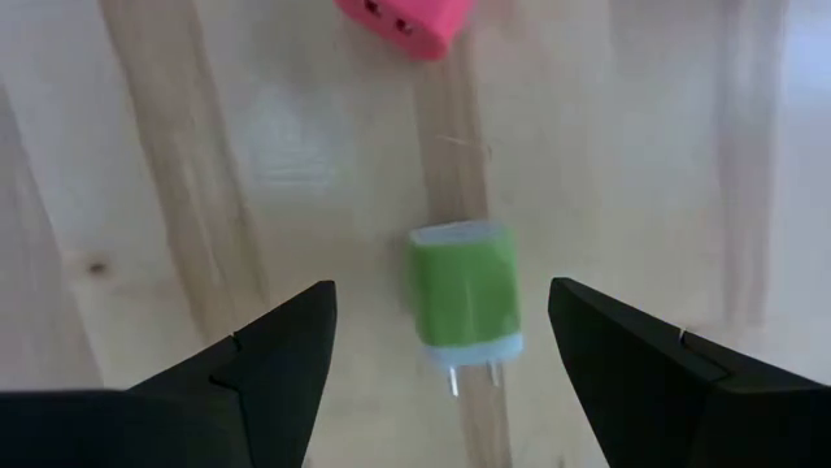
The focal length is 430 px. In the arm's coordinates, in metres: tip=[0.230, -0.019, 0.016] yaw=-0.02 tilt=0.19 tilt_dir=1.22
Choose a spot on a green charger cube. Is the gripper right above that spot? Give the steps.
Green charger cube: pixel (462, 259)
Spot straight below the gripper: (448, 287)
Offset right in the image: about 0.005 m
Offset up in the image: about 0.008 m
Image right, in the arm's axes = (cos(yaw), sin(yaw)) = (cos(-0.02), sin(-0.02)) = (1.000, -0.020)
Image up, in the arm's axes = (-sin(yaw), cos(yaw)) = (0.020, 1.000)
Move = offset right * image right + offset up * image up = 0.005 * (1.000, -0.020) + 0.008 * (0.020, 1.000) = (0.005, 0.008) m
New position = tip + move = (0.230, -0.019) + (0.005, 0.008) = (0.235, -0.011) m
Distance to move = sqrt(0.005^2 + 0.008^2) = 0.009 m
Lined up (within 0.02 m)? 0.009 < 0.02, so yes
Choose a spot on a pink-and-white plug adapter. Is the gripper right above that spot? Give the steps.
Pink-and-white plug adapter: pixel (417, 24)
Spot straight below the gripper: (448, 287)
Offset right in the image: about -0.009 m
Offset up in the image: about 0.071 m
Image right, in the arm's axes = (cos(yaw), sin(yaw)) = (cos(-0.02), sin(-0.02)) = (1.000, -0.020)
Image up, in the arm's axes = (-sin(yaw), cos(yaw)) = (0.020, 1.000)
Move = offset right * image right + offset up * image up = -0.009 * (1.000, -0.020) + 0.071 * (0.020, 1.000) = (-0.008, 0.071) m
New position = tip + move = (0.230, -0.019) + (-0.008, 0.071) = (0.222, 0.052) m
Distance to move = sqrt((-0.008)^2 + 0.071^2) = 0.071 m
Lined up (within 0.02 m)? 0.071 >= 0.02, so no
